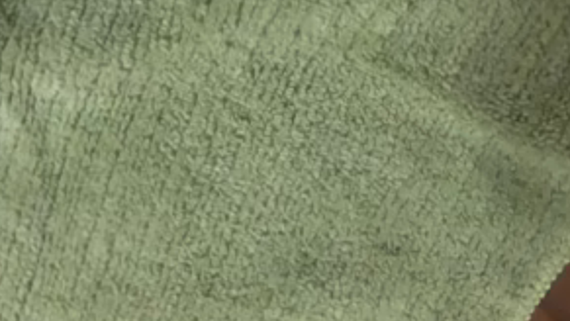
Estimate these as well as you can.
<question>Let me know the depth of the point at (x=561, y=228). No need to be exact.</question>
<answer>Roughly 18 centimeters.</answer>
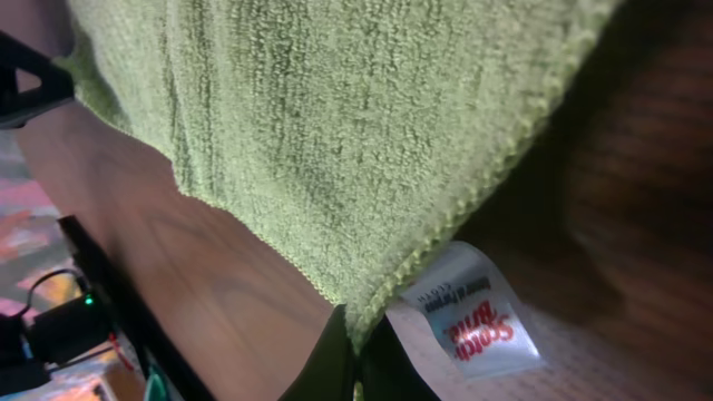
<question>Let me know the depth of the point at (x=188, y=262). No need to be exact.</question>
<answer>Roughly 24 centimeters.</answer>
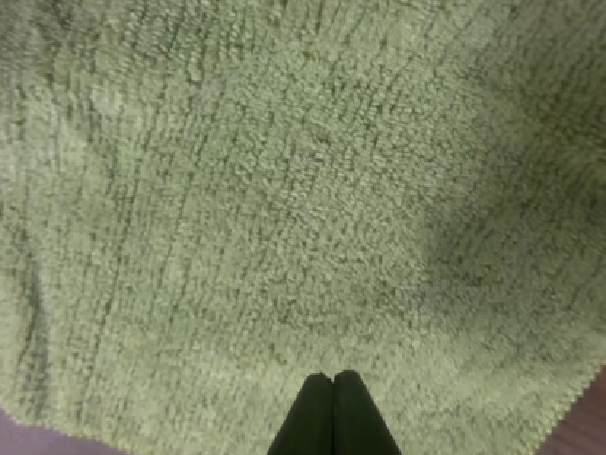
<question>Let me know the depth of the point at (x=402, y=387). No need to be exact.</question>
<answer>Roughly 14 centimeters.</answer>
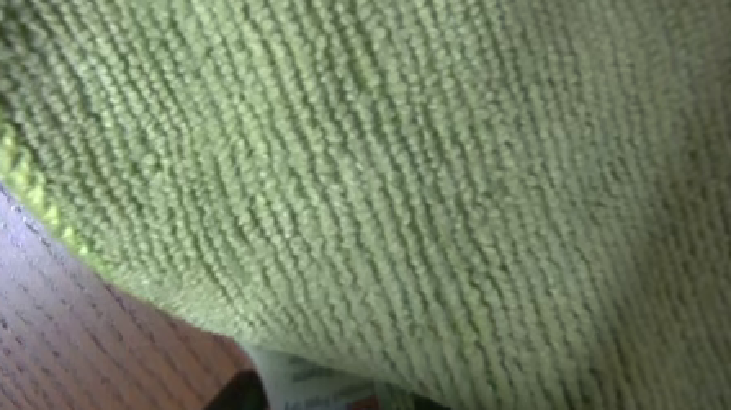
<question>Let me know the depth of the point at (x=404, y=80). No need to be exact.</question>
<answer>Roughly 7 centimeters.</answer>
